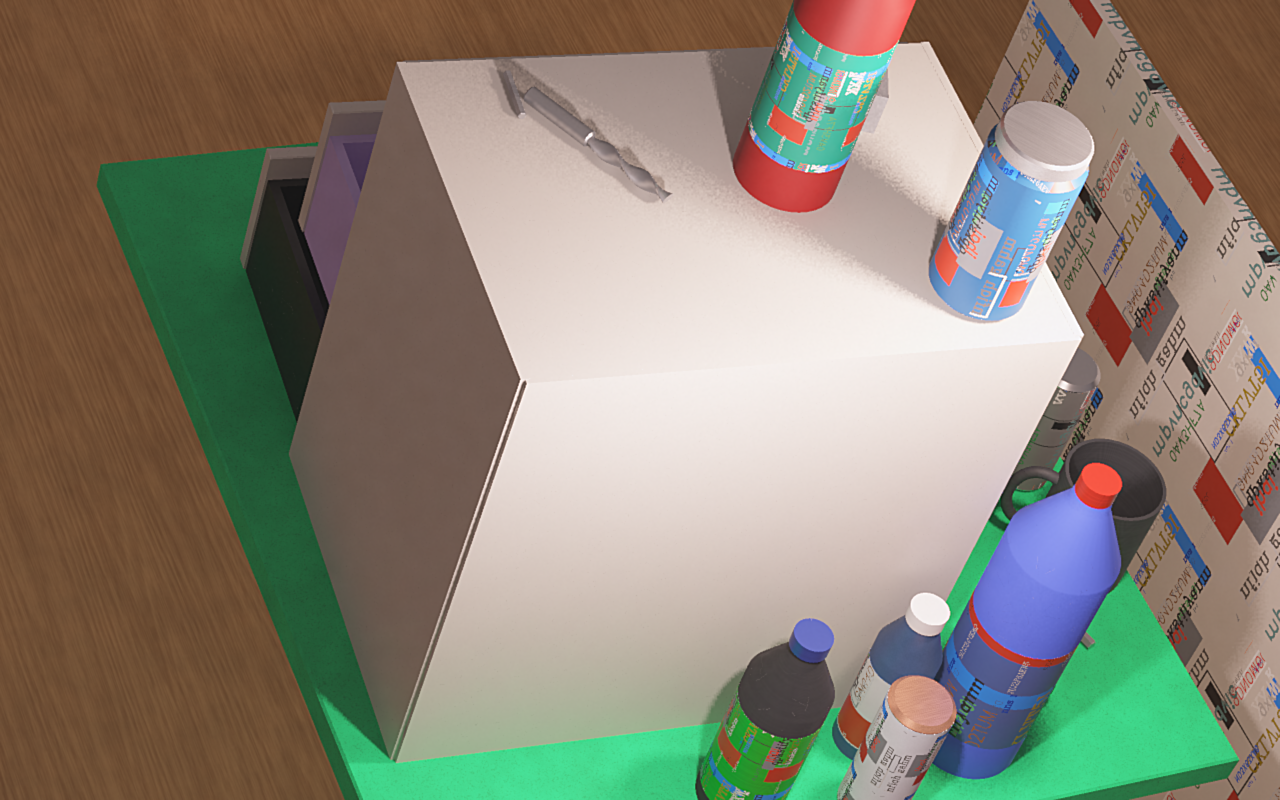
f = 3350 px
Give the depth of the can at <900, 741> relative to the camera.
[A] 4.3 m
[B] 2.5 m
[B]

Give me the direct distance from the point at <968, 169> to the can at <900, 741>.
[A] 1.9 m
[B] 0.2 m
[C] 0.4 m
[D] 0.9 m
[C]

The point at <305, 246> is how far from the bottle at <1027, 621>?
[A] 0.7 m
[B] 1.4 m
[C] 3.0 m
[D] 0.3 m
[A]

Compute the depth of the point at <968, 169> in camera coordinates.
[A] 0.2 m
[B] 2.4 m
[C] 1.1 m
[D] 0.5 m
[B]

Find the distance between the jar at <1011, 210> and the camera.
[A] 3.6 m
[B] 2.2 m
[B]

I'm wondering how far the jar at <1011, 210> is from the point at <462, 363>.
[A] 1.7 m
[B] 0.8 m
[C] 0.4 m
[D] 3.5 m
[C]

